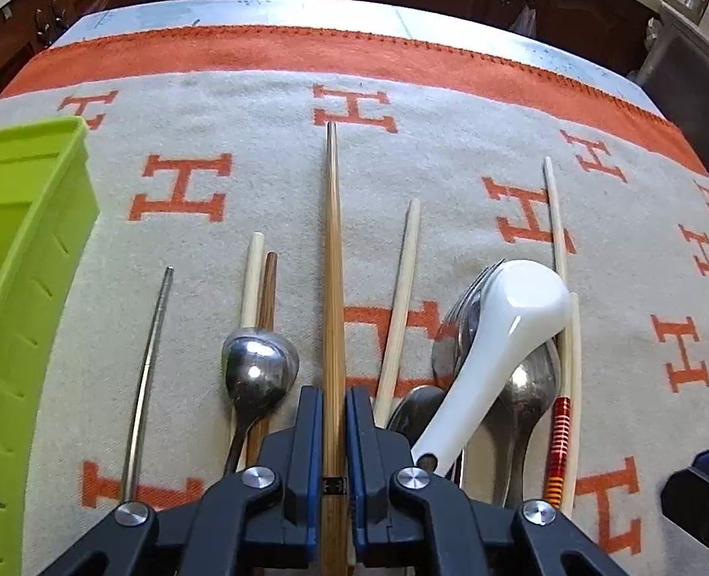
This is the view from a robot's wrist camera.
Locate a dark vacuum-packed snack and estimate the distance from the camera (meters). I'd need a view that shows the dark vacuum-packed snack, and this one doesn't.
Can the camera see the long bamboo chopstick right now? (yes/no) Yes.
